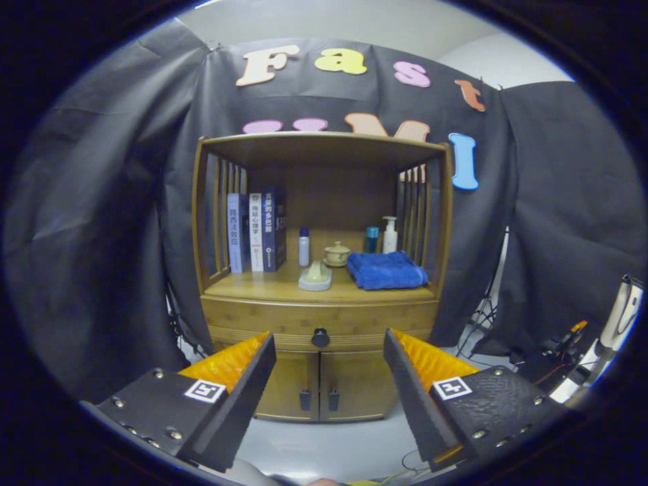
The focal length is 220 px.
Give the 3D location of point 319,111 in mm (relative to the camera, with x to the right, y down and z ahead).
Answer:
(-22, -599, 726)

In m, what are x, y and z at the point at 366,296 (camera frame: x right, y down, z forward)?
(0.092, 0.132, 0.457)

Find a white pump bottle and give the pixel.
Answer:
[390, 235]

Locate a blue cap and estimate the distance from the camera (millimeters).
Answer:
[304,233], 670 millimeters

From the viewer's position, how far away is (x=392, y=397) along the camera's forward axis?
478 mm

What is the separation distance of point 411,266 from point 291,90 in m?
0.893

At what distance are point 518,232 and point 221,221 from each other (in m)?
1.365

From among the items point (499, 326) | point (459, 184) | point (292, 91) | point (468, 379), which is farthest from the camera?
point (499, 326)

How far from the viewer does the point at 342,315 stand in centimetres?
42.6

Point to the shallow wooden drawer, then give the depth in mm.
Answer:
(320, 322), 427 mm

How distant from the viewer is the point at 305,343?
43.2cm

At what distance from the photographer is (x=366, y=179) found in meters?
0.747

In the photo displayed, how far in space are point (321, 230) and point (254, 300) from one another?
0.404 meters

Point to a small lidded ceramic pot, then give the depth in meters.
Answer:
[337,254], 0.662 meters

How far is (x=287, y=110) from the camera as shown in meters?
0.717

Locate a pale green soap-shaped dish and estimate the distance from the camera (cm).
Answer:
(316,277), 49.3 cm

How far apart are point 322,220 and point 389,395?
2.277 ft

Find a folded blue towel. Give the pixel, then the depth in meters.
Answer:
(387,271), 0.492 meters

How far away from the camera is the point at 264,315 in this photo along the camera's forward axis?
0.421 metres

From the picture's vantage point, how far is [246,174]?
0.703 metres

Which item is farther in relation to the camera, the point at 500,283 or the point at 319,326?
the point at 500,283

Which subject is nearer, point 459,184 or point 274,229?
point 274,229

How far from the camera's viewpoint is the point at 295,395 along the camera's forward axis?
0.460m
